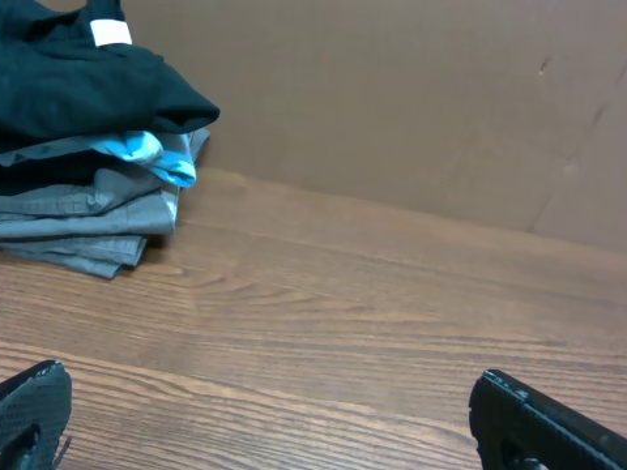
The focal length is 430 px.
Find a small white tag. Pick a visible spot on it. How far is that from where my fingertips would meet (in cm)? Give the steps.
Where the fingertips would meet: pixel (270, 386), depth ≈ 9.5 cm
Small white tag: pixel (111, 33), depth ≈ 41.3 cm
Ahead = object depth − fingertip depth = 41.3 − 9.5 = 31.8 cm
Right of the fingertips ≈ -15.9 cm
Down from the fingertips ≈ -23.3 cm
Straight-line distance = √(ahead² + right² + down²) = √(31.8² + (-15.9)² + (-23.3)²) = 42.5 cm
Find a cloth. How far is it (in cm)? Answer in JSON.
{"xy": [33, 89], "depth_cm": 31.5}
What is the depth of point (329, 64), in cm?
52.9
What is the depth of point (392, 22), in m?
0.500
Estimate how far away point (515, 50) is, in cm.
50.6
